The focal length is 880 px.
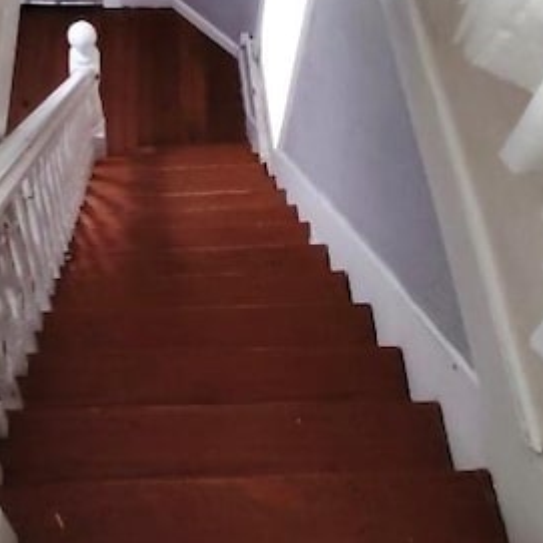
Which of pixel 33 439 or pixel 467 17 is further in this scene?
pixel 33 439

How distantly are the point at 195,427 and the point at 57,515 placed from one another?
15.2 inches

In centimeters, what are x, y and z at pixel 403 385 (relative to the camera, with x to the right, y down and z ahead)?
(30, 26, 215)

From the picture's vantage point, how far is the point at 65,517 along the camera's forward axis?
1396 millimetres

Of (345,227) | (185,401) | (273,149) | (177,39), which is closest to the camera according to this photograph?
(185,401)

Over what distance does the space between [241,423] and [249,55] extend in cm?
315

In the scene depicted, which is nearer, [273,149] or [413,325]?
[413,325]

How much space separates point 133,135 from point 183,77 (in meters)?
0.51

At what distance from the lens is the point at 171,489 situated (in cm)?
146

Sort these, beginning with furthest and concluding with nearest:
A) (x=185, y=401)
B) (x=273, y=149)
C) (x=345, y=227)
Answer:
1. (x=273, y=149)
2. (x=345, y=227)
3. (x=185, y=401)

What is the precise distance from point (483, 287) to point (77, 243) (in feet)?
5.73

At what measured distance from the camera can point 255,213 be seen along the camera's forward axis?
10.7 ft

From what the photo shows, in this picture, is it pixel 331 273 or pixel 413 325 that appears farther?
pixel 331 273

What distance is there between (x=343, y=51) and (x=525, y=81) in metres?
1.48

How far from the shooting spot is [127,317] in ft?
7.41

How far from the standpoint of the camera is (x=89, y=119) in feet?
10.5

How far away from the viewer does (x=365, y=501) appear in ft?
5.06

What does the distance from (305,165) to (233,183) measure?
454 mm

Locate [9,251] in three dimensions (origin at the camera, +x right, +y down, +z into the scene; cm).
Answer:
(-52, -4, 170)

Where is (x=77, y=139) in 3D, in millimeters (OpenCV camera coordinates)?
(-648, -441, 2865)

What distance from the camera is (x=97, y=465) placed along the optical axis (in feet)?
5.31

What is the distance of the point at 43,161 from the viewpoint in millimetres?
2065

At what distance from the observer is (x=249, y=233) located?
10.1ft
